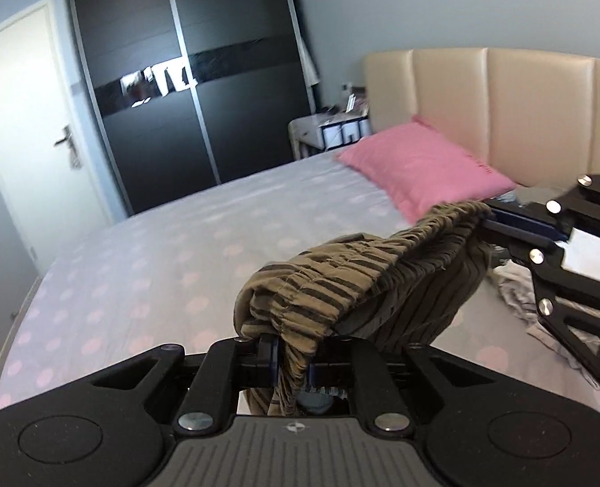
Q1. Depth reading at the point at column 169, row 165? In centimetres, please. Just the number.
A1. 243

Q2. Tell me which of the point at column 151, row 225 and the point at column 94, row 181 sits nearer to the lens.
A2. point at column 151, row 225

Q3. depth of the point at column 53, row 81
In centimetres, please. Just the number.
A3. 172

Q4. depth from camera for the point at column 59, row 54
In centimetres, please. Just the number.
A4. 165

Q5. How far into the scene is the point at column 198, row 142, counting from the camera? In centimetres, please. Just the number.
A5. 245

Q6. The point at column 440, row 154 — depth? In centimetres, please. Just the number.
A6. 114

